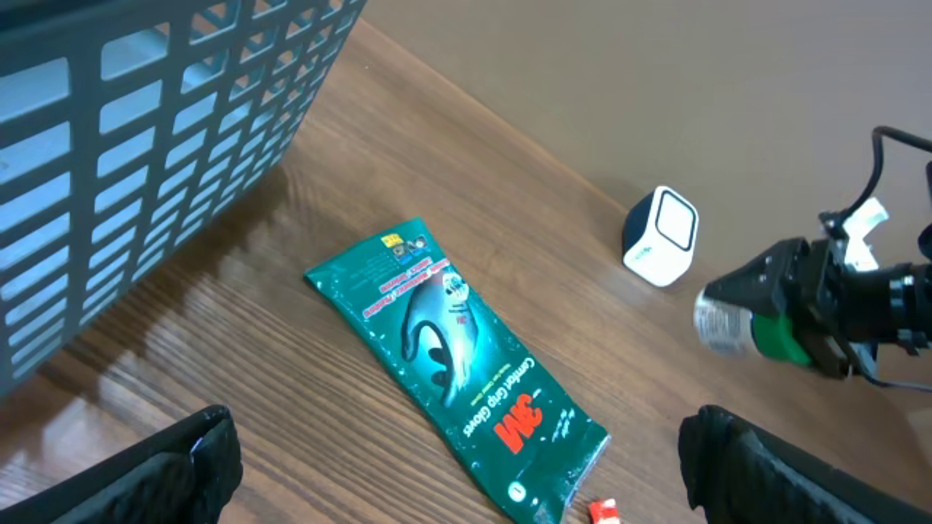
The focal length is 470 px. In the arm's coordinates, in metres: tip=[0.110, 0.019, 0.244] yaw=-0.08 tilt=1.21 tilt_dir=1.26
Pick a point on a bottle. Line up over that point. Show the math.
Bottle: at (740, 325)
Going straight down, the gripper lands: below the picture
Error right in the picture ≈ 0.319 m
Error up in the picture ≈ 0.174 m
Picture right, in the arm's axes = (cos(yaw), sin(yaw)) = (cos(-0.08), sin(-0.08)) = (0.997, -0.080)
Picture up, in the arm's axes = (-sin(yaw), cos(yaw)) = (0.080, 0.997)
Move = error right × picture right + error up × picture up = 0.319 × (0.997, -0.080) + 0.174 × (0.080, 0.997) = (0.332, 0.148) m
Goal = tip + move = (0.110, 0.019) + (0.332, 0.148) = (0.442, 0.167) m
Distance to move = √(0.332² + 0.148²) = 0.363 m
Already lined up (within 0.02 m)? 0.363 ≥ 0.02, so no
